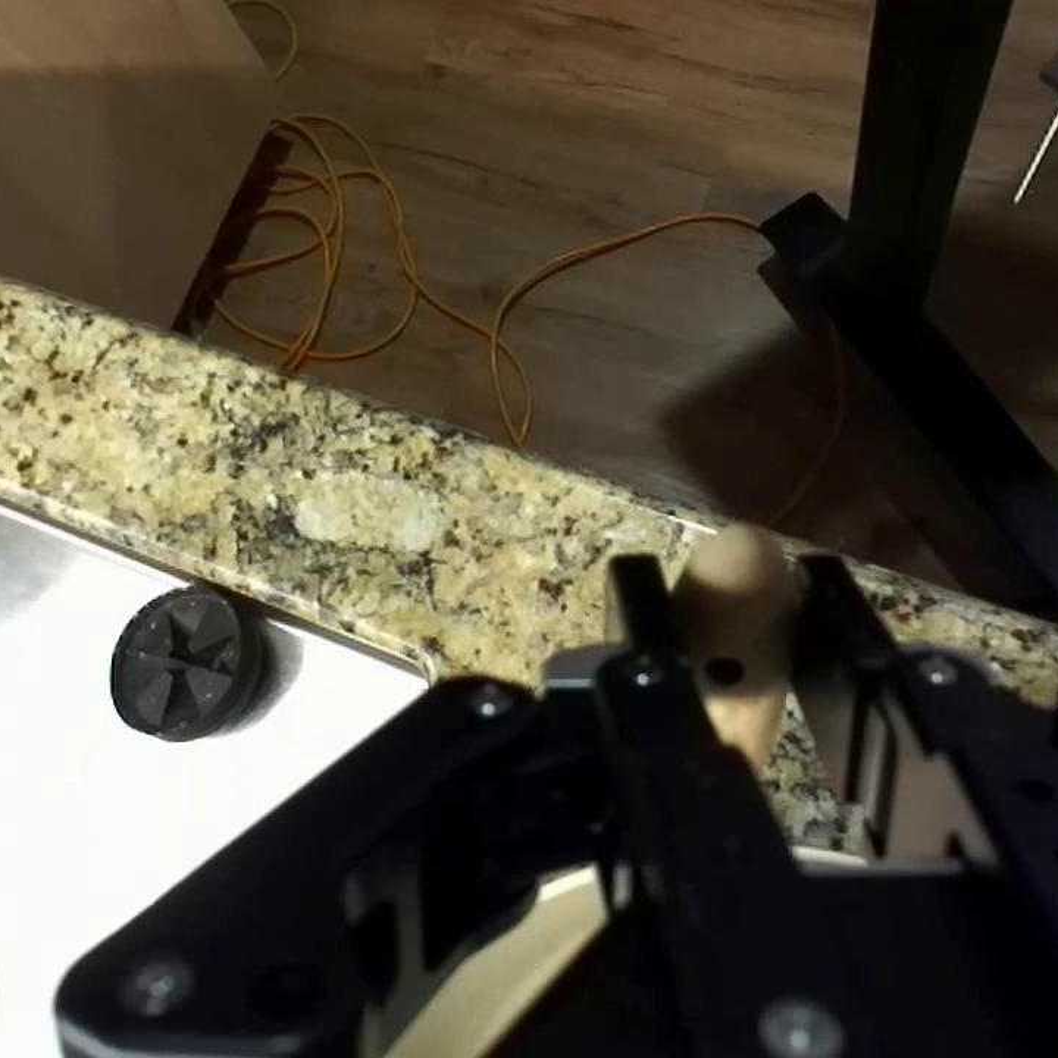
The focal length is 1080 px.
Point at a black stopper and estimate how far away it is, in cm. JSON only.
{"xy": [191, 651], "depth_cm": 58.0}
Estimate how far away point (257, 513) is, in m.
0.444
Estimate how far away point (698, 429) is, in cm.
132.1
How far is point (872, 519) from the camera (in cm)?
125.7
